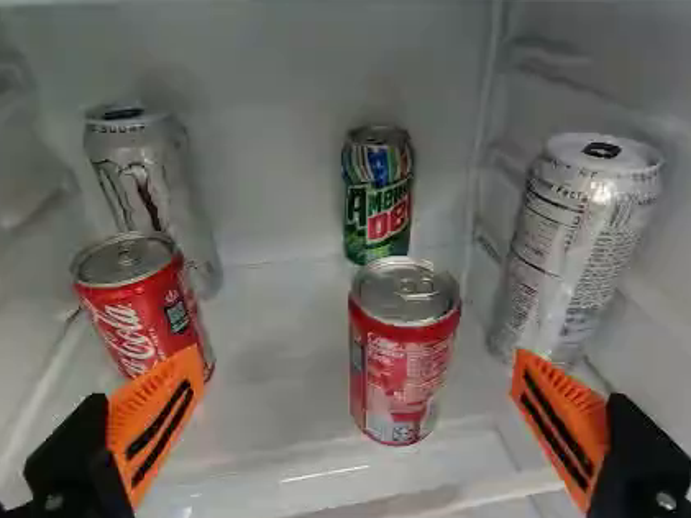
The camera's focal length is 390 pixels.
Query: Estimate how far from the lens the green can near (378, 195) is.
A) 13.7 centimetres
B) 8.8 centimetres
C) 21.4 centimetres
D) 33.5 centimetres
Result: D
Query: How far away does the spot at pixel (619, 313) sit from the point where this was shot?
A) 24.3 centimetres
B) 12.0 centimetres
C) 48.9 centimetres
Result: A
Query: Which of the silver can near (145, 176) and the tall white-silver can near (576, 245) is at the greater distance from the camera?
A) the silver can
B) the tall white-silver can
Result: A
Query: Depth estimate for the red can near (402, 353), please.
A) 39.1 centimetres
B) 18.7 centimetres
C) 171.6 centimetres
D) 81.9 centimetres
Result: B
Query: Is the gap between the camera and the spot at pixel (366, 233) smaller than 20 centimetres?
A) Yes
B) No
Result: B
Query: From the camera's viewpoint, is the spot at pixel (617, 469) closer in than the spot at pixel (40, 422)?
A) Yes
B) No
Result: A
Query: Need to know if the spot at pixel (145, 254) is further from the camera than the spot at pixel (552, 371).
A) Yes
B) No
Result: A
Query: Could you estimate how far the spot at pixel (30, 251) is from the camera?
A) 28.7 centimetres
B) 89.7 centimetres
C) 50.8 centimetres
Result: A
